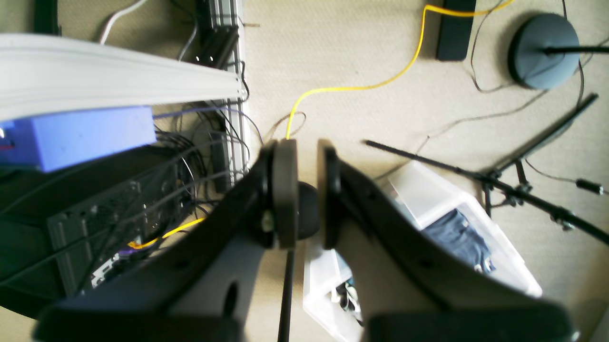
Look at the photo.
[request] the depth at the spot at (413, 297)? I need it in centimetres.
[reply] 5.4 centimetres
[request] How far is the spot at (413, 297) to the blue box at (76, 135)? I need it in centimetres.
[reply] 25.8 centimetres
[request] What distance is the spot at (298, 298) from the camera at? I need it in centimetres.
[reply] 99.2 centimetres
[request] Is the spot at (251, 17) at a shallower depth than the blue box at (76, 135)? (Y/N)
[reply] N
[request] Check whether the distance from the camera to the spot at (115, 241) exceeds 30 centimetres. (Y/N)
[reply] Y
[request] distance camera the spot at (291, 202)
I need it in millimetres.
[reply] 92 millimetres
